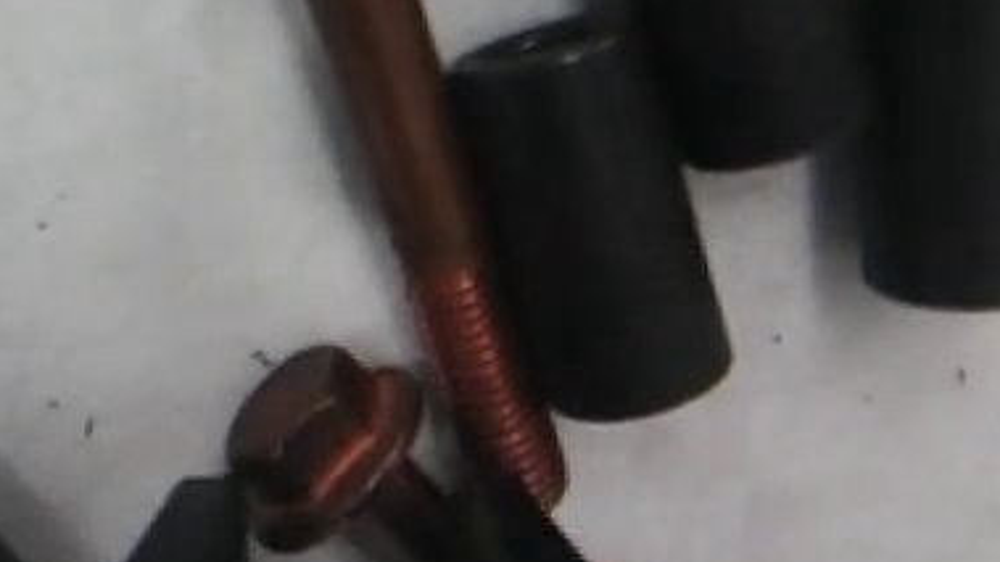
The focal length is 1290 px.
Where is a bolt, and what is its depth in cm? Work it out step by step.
Location: (325, 431)
Edges: (229, 435), (422, 469)
Size in pixels = √((422 − 229)² + (469 − 435)²) = 196 px
Real size ≈ 1.8 cm
Distance from the camera = focal length × real size / size in pixels = 1290 × 1.8 / 196 = 11.8 cm
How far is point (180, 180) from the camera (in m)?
0.12
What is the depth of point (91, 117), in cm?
11.3
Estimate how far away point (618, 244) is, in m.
0.10
